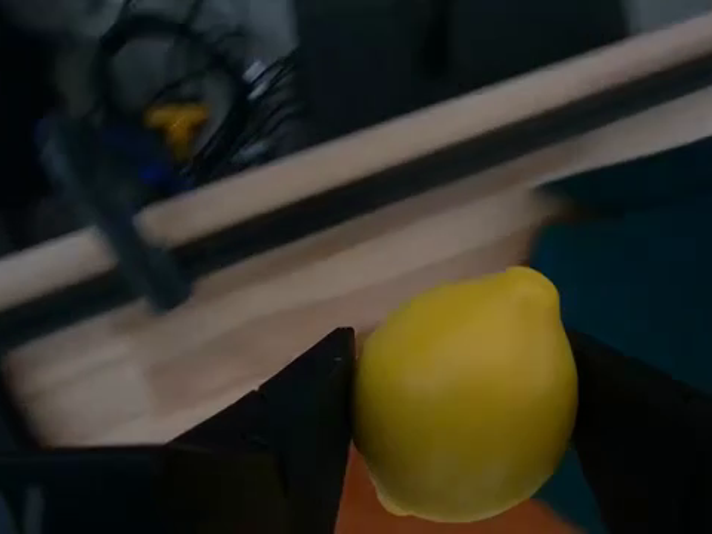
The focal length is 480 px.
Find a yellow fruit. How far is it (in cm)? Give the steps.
Position in the image: (465, 377)
Edges: (355, 427), (576, 374)
Apparent size = sqrt((576 - 355)^2 + (427 - 374)^2) = 227 px
Real size ≈ 4.3 cm
Depth = focal length * real size / apparent size = 480 * 4.3 / 227 = 9.1 cm
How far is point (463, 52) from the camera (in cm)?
48.6
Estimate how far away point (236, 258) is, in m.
0.249
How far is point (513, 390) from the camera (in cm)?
8.3
